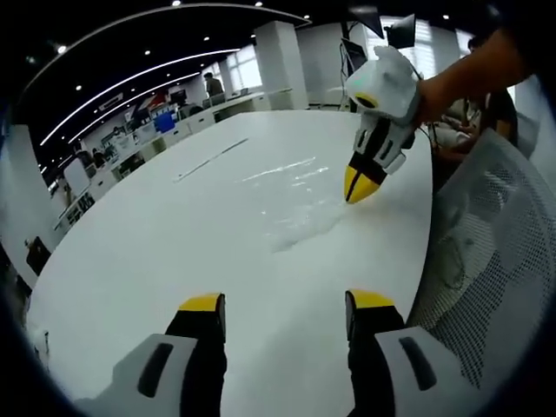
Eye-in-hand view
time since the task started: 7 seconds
Operator: So how far away from us is the spot at <429, 118> in this picture? Reply in plain English.
Robot: The distance from the camera to the spot at <429, 118> is 0.156 m.
Operator: Camera distance of the wide white table at <174, 234>? Reply in plain English.
Robot: The estimated depth of the wide white table at <174, 234> from the camera is 0.293 m.
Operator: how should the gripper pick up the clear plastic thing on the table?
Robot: pinch it gently by an edge and lift slowly, since it's thin and floppy.
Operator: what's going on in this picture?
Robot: a gripper faces a white table with a clear plastic bag or sheet on it, while someone's hand holds another gripper over the table in an office.
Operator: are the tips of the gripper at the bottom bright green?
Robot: no, they're yellow
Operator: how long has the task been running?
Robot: it's been running for 7 seconds.
